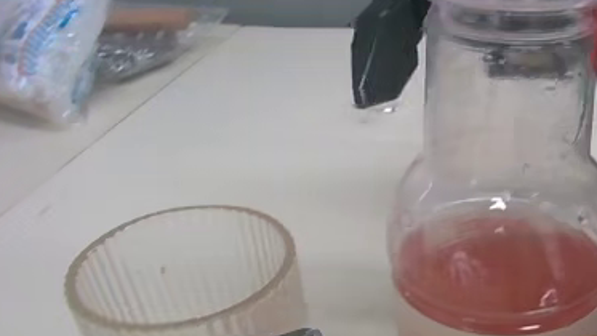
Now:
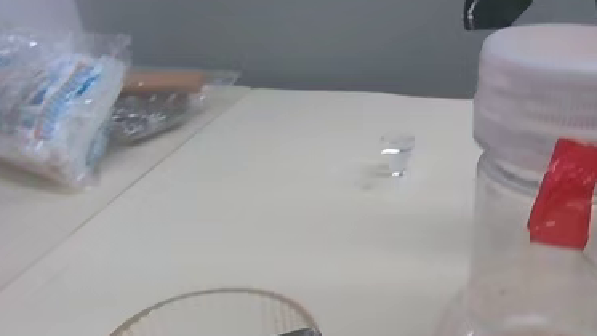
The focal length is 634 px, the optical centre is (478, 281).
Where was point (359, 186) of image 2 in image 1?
[350, 122]
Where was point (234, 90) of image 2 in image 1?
[222, 28]
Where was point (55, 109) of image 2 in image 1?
[37, 43]
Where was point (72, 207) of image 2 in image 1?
[60, 144]
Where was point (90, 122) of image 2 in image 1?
[73, 56]
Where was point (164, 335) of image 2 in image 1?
[141, 251]
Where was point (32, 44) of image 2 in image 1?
out of view
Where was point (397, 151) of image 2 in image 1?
hidden
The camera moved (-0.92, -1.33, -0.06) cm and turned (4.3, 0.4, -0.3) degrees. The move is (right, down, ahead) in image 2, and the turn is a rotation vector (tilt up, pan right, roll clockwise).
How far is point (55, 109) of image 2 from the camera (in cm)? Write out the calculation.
In image 1: (37, 43)
Lens distortion: too large to triangulate
Estimated depth ~ 48.3 cm
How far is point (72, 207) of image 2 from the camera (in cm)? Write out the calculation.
In image 1: (60, 144)
Lens distortion: too large to triangulate
Estimated depth ~ 47.4 cm
